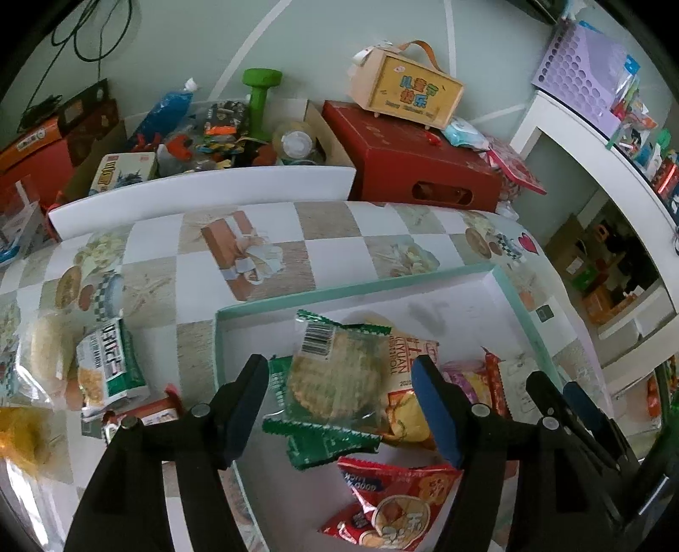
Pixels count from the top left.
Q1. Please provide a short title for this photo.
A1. Robot Grippers Above Packaged Snacks

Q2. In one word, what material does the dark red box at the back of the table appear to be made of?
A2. Cardboard

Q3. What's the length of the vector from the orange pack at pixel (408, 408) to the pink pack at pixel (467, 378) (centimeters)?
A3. 6

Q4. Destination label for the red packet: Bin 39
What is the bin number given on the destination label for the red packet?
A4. The destination label gives bin number 39.

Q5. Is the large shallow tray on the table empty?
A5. No, it holds several packets.

